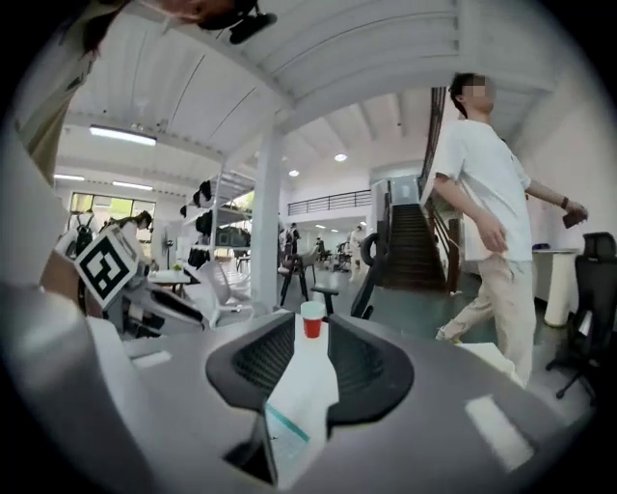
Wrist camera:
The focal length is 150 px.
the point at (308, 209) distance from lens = 6.2 meters
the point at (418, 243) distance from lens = 3.1 meters
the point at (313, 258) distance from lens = 1.9 meters
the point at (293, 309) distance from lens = 1.6 meters
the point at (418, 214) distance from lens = 4.0 meters
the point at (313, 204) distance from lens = 6.1 meters
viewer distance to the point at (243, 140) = 2.0 meters
